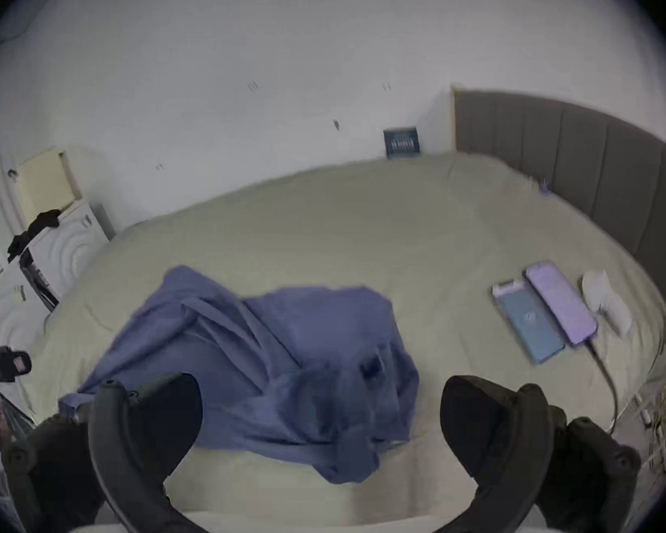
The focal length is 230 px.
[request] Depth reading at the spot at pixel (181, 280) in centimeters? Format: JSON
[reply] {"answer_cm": 43.1}
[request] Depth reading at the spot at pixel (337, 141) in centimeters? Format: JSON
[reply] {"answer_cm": 100.5}
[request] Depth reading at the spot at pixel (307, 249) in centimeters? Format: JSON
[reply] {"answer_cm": 47.1}
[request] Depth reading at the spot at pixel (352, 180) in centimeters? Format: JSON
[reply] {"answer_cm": 75.7}
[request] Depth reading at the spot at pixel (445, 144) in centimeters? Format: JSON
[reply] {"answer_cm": 102.4}
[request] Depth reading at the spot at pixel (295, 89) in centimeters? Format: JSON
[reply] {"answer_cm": 83.5}
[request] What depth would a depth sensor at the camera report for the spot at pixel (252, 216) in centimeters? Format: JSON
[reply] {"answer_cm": 67.8}
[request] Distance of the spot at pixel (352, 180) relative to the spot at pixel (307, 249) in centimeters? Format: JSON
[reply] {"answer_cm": 40.7}
